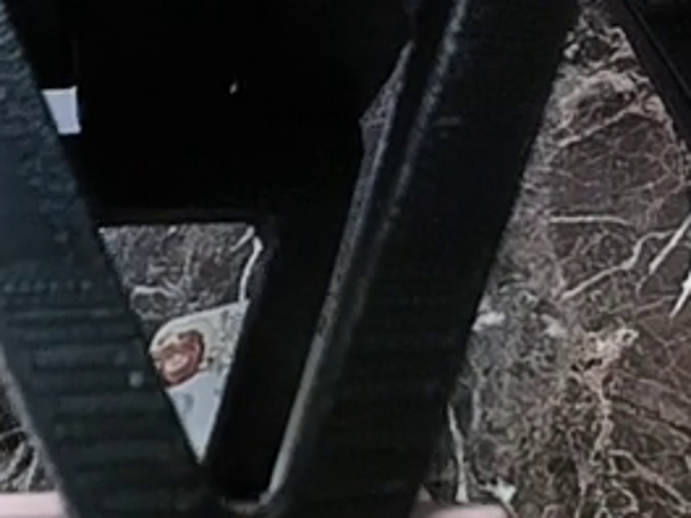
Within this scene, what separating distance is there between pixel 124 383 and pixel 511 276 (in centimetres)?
30.1

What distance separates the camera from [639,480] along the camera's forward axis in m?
0.261

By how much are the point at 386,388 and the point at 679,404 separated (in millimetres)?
231

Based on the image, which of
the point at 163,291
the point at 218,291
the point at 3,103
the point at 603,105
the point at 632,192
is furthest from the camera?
the point at 163,291

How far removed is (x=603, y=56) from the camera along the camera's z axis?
0.413m

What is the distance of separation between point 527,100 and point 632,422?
0.751 ft

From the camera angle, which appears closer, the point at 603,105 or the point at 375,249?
the point at 375,249

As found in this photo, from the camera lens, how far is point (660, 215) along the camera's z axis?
0.328 meters

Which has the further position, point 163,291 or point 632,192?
point 163,291

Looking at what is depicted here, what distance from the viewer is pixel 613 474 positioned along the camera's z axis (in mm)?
267

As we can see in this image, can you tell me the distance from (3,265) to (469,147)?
3.6 centimetres

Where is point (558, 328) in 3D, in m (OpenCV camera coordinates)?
(0.078, 0.023, 0.321)

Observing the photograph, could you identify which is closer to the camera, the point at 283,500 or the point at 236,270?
the point at 283,500

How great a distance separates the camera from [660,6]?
0.384 m

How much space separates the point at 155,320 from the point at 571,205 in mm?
236

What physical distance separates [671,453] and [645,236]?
0.306ft

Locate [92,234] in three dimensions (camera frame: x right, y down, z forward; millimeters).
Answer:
(-18, -2, 61)

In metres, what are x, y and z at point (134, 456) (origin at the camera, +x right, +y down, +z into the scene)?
(-0.015, 0.014, 0.062)

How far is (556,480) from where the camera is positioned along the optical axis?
27.8cm

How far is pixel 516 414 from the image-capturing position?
30.5 cm

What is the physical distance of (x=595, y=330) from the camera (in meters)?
0.310

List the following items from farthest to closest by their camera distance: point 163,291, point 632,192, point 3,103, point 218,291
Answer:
point 163,291 > point 218,291 > point 632,192 > point 3,103

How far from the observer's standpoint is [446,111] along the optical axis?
6.8 centimetres
